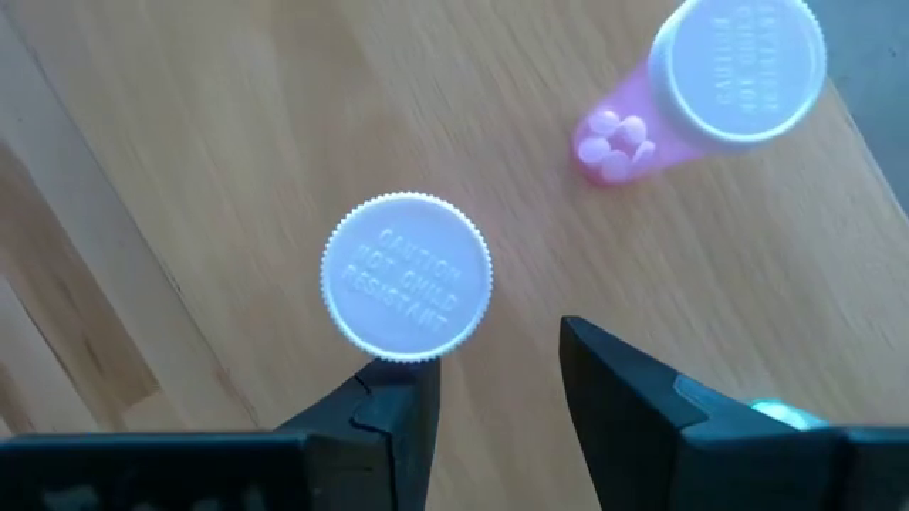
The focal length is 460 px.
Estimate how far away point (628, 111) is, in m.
0.120
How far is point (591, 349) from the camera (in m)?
0.087
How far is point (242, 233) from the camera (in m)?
0.129
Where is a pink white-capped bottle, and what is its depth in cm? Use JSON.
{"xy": [725, 85], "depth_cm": 7.1}
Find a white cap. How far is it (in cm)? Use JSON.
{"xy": [405, 260], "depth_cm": 7.0}
